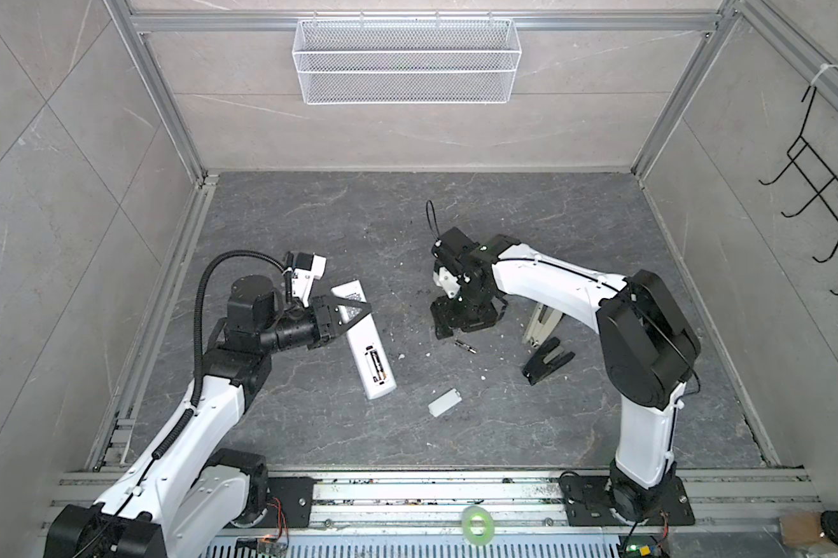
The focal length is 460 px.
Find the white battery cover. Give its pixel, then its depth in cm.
(442, 403), 84.9 cm
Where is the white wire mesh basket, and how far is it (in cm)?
(362, 49), 93.5 cm
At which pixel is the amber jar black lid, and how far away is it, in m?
(815, 532), 0.667 m
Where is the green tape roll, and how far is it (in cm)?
(477, 511), 74.5 cm
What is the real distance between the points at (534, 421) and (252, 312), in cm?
54.6
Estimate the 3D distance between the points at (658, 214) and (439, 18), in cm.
77.1
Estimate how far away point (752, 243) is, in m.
0.884
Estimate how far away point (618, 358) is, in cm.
51.5
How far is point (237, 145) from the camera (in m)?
1.201
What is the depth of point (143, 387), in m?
0.881
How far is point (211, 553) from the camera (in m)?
0.713
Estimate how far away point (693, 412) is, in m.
0.845
